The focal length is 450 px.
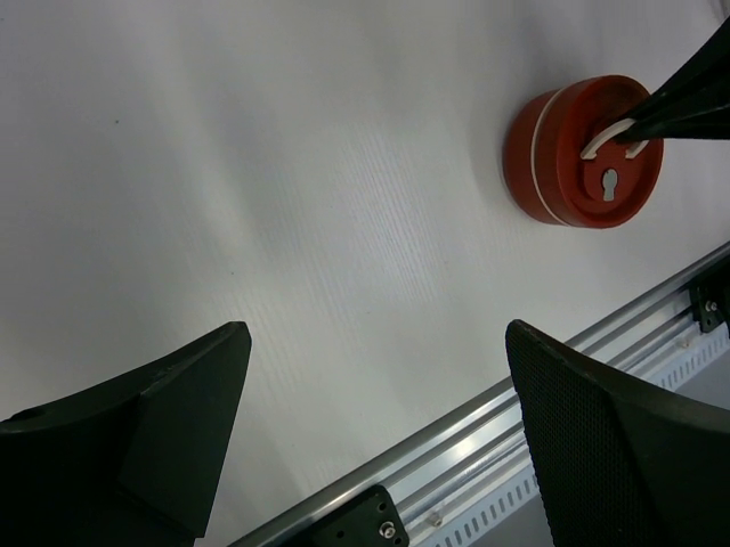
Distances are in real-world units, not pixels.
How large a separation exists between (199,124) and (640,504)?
28.8 cm

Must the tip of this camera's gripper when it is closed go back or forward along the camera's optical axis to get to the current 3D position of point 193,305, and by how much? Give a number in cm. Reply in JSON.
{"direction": "forward", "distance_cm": 14.5}

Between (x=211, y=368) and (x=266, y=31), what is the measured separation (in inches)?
9.83

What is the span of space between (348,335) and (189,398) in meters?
0.240

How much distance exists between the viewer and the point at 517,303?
0.406 m

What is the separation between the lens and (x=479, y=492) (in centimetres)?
41.9

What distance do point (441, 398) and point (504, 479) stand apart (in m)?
0.121

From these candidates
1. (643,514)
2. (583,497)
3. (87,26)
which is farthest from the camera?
(87,26)

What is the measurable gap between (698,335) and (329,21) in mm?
531

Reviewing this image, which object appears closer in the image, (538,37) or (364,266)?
(364,266)

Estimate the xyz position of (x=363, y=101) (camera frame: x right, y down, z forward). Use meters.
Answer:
(-0.005, -0.124, 0.319)

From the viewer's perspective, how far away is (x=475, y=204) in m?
0.370

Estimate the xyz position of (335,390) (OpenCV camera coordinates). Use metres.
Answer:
(-0.027, 0.090, 0.346)

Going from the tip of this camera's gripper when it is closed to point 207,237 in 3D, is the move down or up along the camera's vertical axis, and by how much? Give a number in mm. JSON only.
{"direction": "up", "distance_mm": 43}

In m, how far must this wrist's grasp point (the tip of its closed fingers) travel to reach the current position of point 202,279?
0.184

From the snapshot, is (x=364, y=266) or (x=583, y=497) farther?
(x=364, y=266)

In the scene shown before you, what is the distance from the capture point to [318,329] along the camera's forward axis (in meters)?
0.332

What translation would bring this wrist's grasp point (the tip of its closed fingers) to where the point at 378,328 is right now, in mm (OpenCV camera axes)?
(5, 24, 203)

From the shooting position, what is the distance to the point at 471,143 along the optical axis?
0.360 m

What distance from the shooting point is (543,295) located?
1.368ft

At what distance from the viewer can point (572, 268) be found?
42.7 cm

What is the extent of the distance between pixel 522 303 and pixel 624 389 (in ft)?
1.092

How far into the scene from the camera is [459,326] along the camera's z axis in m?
0.383

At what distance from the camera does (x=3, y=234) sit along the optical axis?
24.7 cm

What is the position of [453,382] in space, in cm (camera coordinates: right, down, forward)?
(7.2, 9.5, 39.0)

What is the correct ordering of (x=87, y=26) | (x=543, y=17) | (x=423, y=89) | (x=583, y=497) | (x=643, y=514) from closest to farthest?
(x=643, y=514) → (x=583, y=497) → (x=87, y=26) → (x=423, y=89) → (x=543, y=17)

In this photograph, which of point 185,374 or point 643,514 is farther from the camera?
point 185,374
